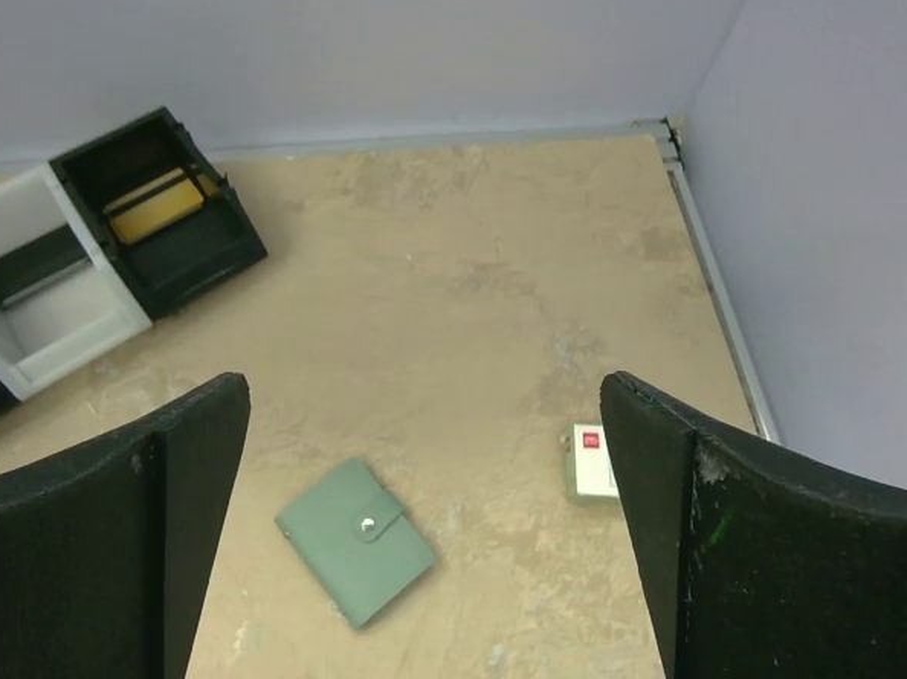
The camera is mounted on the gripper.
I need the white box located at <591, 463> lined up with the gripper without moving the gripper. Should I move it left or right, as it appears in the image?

Left.

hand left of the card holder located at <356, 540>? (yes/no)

No.

